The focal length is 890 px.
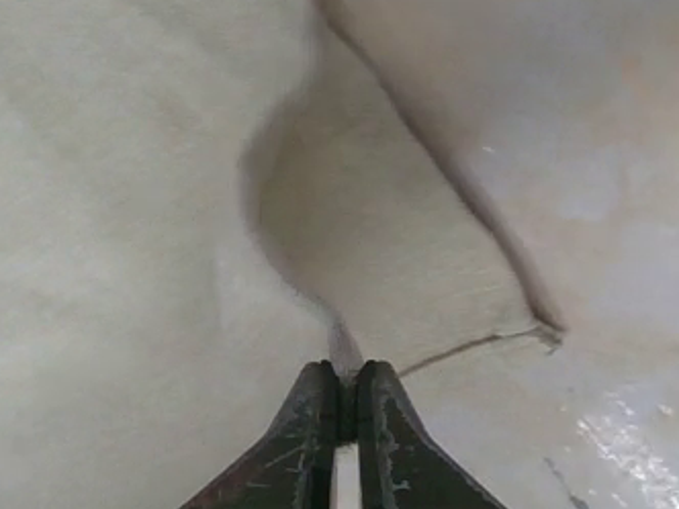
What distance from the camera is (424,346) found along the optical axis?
0.212 m

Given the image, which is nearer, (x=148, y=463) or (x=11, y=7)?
(x=11, y=7)

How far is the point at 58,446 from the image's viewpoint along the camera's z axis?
0.299 m

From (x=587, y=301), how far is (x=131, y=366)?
0.447ft

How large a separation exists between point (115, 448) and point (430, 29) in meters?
0.185

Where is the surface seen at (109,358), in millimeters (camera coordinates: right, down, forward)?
(-67, 30, 261)

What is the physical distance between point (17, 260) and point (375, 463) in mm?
178

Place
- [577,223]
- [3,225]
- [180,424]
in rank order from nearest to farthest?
1. [577,223]
2. [3,225]
3. [180,424]

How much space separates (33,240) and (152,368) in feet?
0.161

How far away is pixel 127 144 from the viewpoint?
0.208 meters

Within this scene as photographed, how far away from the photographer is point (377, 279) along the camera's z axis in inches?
8.08

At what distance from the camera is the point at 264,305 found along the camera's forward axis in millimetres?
224

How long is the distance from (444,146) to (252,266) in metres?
0.063

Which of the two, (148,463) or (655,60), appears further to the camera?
(148,463)

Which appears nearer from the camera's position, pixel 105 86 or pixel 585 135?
pixel 585 135

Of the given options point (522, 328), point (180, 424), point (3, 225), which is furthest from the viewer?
point (180, 424)

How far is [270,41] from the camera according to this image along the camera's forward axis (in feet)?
0.579

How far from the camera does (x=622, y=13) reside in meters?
0.150

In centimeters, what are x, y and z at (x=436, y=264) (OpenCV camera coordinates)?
(2.2, 0.2, 19.7)

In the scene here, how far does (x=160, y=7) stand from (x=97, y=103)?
0.107 ft

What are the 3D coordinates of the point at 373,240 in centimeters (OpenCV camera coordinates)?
(0.8, -0.3, 19.8)

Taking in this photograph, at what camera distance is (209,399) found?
0.255m

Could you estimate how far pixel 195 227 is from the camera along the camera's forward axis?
0.216 m
